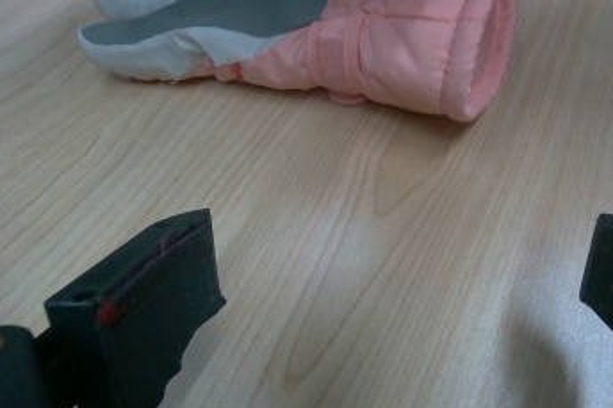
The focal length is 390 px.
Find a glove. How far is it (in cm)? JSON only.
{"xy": [408, 54], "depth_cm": 13.0}
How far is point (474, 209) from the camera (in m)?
0.131
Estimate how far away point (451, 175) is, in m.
0.139
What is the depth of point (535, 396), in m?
0.098
